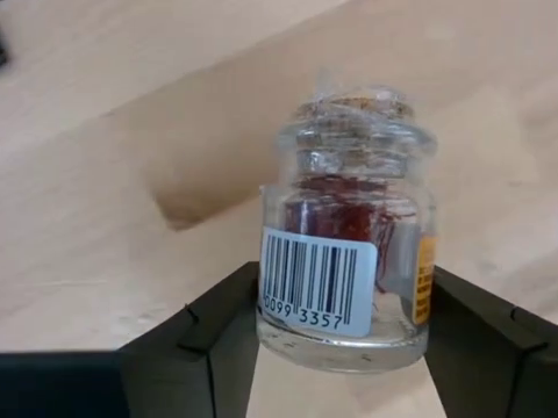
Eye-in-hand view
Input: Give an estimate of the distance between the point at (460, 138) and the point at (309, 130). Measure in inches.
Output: 3.1
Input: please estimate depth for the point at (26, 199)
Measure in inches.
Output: 5.1
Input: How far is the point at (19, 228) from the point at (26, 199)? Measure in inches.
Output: 0.4
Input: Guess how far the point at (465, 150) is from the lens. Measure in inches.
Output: 5.3
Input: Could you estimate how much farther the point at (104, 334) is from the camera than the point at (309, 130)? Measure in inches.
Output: 2.0
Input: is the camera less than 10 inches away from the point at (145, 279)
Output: Yep.
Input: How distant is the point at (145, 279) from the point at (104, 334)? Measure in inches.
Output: 1.0
